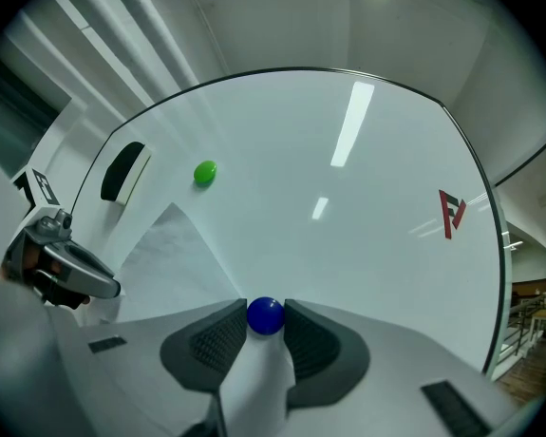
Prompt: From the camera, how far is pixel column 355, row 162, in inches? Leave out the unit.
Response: 5.3

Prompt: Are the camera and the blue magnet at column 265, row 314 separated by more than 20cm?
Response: No

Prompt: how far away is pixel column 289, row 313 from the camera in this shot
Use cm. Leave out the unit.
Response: 9.4

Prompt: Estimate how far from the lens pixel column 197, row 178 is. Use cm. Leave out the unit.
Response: 14.7

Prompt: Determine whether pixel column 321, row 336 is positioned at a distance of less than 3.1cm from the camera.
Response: No

